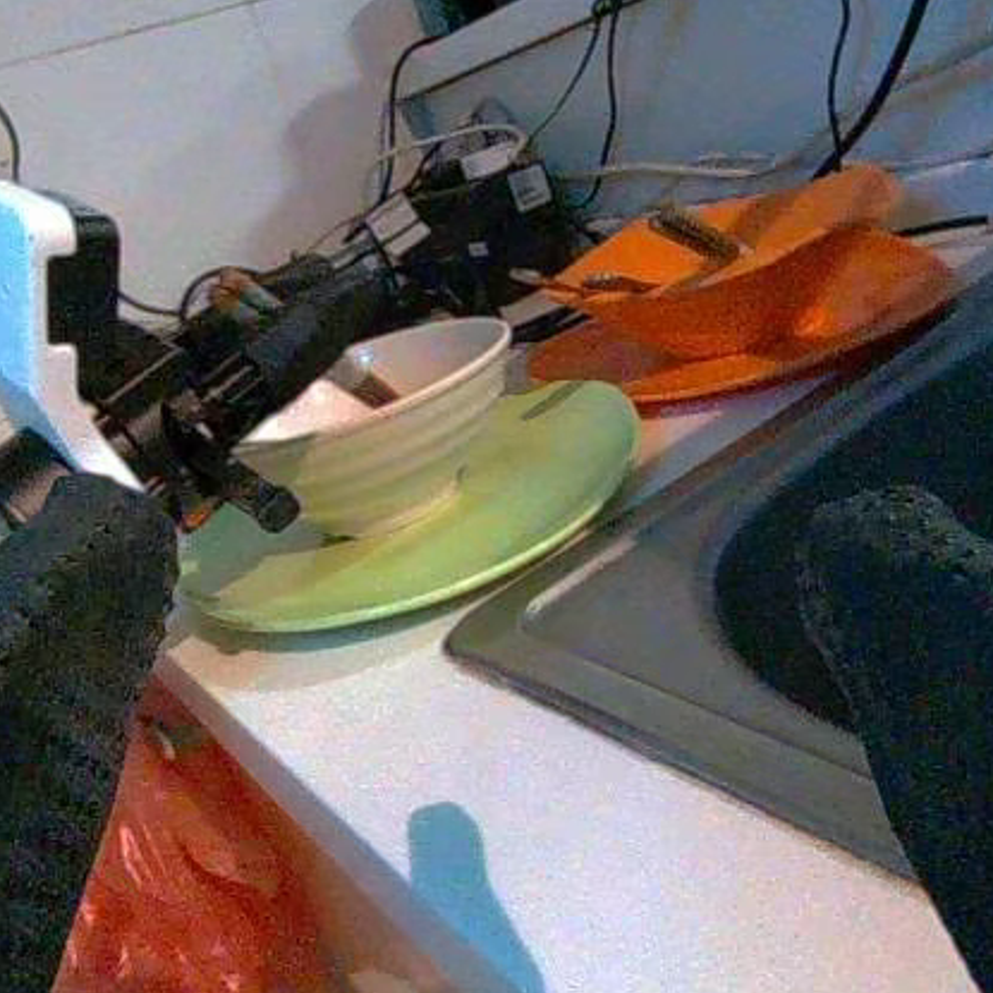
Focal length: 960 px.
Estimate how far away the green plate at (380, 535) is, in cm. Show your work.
Actual size ~ 20.4 cm
Opposite edges: (199, 608), (637, 434)
Size in the image = sqrt((637 - 199)**2 + (608 - 434)**2) = 471 px
Depth = focal length * actual size / size in the image = 960 * 20.4 / 471 = 41.6 cm
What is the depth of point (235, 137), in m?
0.932
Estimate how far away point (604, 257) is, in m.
0.587
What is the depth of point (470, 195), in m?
0.831
